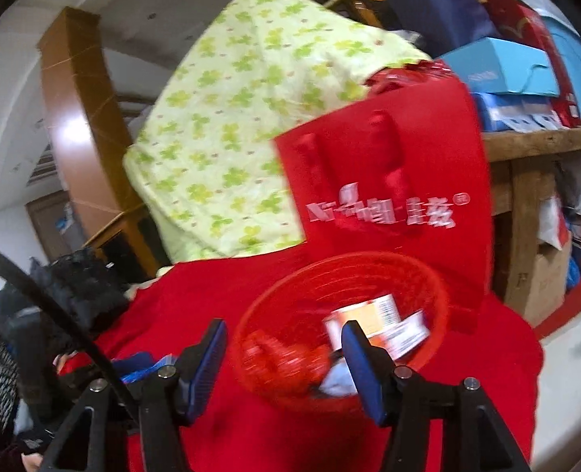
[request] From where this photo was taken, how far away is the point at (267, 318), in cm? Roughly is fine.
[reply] The z-distance from the camera to the point at (267, 318) is 32cm.
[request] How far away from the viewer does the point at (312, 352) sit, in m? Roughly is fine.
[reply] The camera sees the point at (312, 352) at a depth of 0.27m.
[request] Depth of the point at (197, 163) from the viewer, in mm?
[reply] The point at (197, 163) is at a depth of 1109mm.
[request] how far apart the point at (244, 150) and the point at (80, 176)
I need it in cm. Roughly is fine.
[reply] The distance separating the point at (244, 150) and the point at (80, 176) is roughly 96cm.
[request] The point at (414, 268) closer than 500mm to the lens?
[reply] yep
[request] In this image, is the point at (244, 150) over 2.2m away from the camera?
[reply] nope
